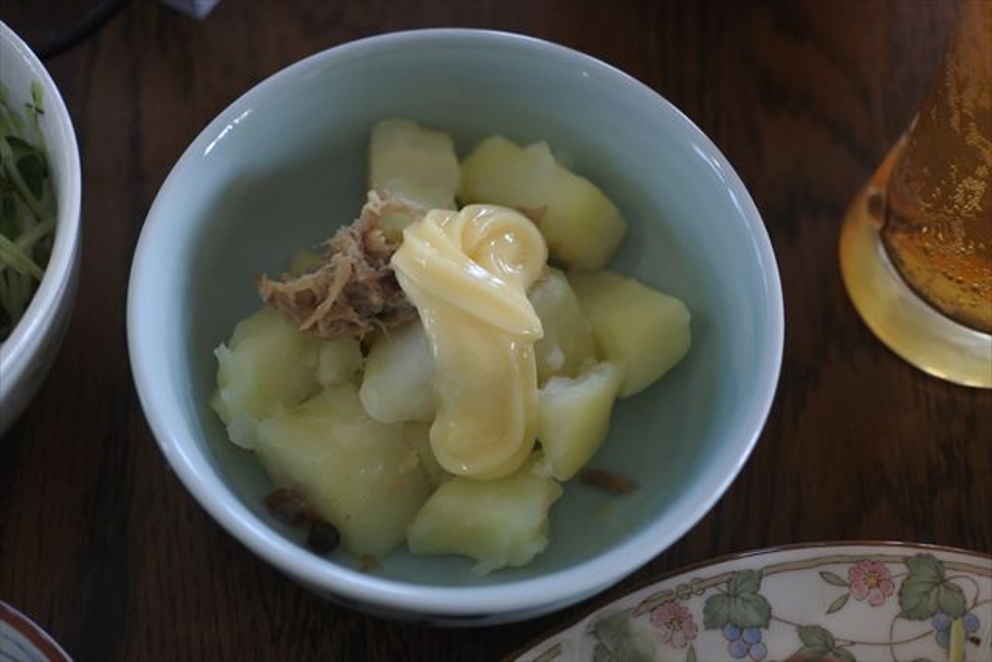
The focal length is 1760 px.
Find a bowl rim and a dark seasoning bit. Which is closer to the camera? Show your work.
Bowl rim: pixel (411, 591), depth: about 34.8 cm
Dark seasoning bit: pixel (303, 515), depth: about 38.9 cm
Depths: 34.8 < 38.9
Closer to the camera: bowl rim
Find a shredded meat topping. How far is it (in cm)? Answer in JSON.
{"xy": [349, 278], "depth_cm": 39.3}
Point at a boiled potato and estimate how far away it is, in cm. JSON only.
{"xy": [346, 467], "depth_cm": 38.2}
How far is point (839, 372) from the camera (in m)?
0.429
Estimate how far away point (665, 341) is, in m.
0.403
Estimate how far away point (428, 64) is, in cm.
41.9
